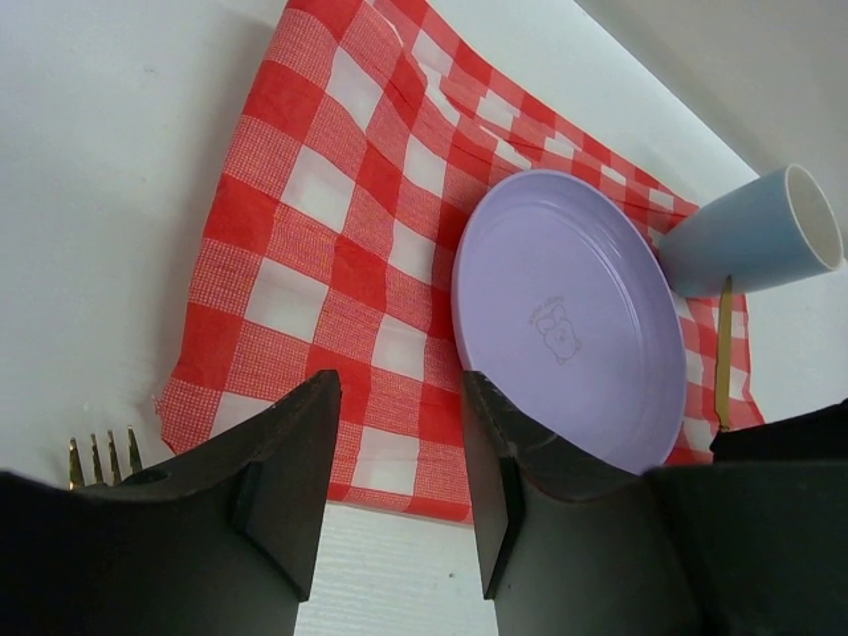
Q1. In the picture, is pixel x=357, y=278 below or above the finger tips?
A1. above

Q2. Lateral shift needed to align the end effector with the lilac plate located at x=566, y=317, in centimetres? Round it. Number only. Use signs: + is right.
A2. +10

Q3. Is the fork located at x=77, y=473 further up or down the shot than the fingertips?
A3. down

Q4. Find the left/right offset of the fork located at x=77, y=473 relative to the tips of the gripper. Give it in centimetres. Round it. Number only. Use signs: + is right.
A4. -12

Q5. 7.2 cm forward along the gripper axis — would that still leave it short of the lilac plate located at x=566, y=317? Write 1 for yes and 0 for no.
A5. 1

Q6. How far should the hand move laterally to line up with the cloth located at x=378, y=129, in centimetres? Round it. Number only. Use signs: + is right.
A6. -2

